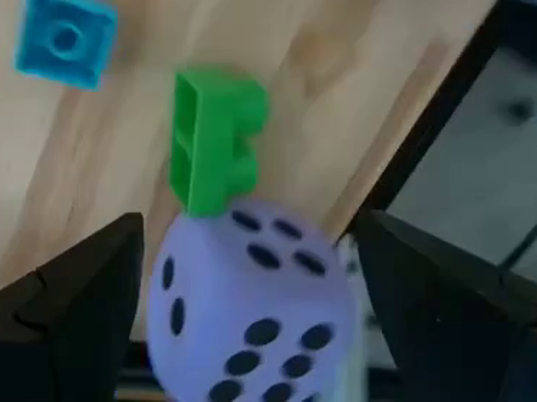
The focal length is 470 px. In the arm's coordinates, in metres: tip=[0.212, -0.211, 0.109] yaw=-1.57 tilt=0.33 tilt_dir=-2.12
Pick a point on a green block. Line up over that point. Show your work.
Green block: at (213, 141)
Where the gripper would land: (163, 63)
Error right in the picture ~ 0.014 m
Error up in the picture ~ -0.025 m
Picture right, in the arm's axes = (cos(yaw), sin(yaw)) = (cos(-1.57), sin(-1.57)) = (0.001, -1.000)
Picture up, in the arm's axes = (-sin(yaw), cos(yaw)) = (1.000, 0.001)
Move = error right * picture right + error up * picture up = 0.014 * (0.001, -1.000) + (-0.025) * (1.000, 0.001) = (-0.025, -0.014) m
Goal = tip + move = (0.212, -0.211) + (-0.025, -0.014) = (0.187, -0.225) m
Distance to move = sqrt((-0.025)**2 + (-0.014)**2) = 0.029 m
Lined up before moving (within 0.02 m)? 0.029 >= 0.02, so no
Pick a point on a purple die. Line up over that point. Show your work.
Purple die: at (246, 307)
Where the gripper would land: (163, 63)
Error right in the picture ~ 0.014 m
Error up in the picture ~ -0.077 m
Picture right, in the arm's axes = (cos(yaw), sin(yaw)) = (cos(-1.57), sin(-1.57)) = (0.001, -1.000)
Picture up, in the arm's axes = (-sin(yaw), cos(yaw)) = (1.000, 0.001)
Move = error right * picture right + error up * picture up = 0.014 * (0.001, -1.000) + (-0.077) * (1.000, 0.001) = (-0.077, -0.014) m
Goal = tip + move = (0.212, -0.211) + (-0.077, -0.014) = (0.135, -0.225) m
Distance to move = sqrt((-0.077)**2 + (-0.014)**2) = 0.078 m
Lined up before moving (within 0.02 m)? 0.078 >= 0.02, so no
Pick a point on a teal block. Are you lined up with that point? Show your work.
Teal block: at (68, 33)
Where the gripper would land: (163, 63)
Error right in the picture ~ -0.039 m
Error up in the picture ~ 0.022 m
Picture right, in the arm's axes = (cos(yaw), sin(yaw)) = (cos(-1.57), sin(-1.57)) = (0.001, -1.000)
Picture up, in the arm's axes = (-sin(yaw), cos(yaw)) = (1.000, 0.001)
Move = error right * picture right + error up * picture up = -0.039 * (0.001, -1.000) + 0.022 * (1.000, 0.001) = (0.022, 0.039) m
Goal = tip + move = (0.212, -0.211) + (0.022, 0.039) = (0.234, -0.172) m
Distance to move = sqrt(0.022**2 + 0.039**2) = 0.045 m
Lined up (within 0.02 m)? 0.045 >= 0.02, so no
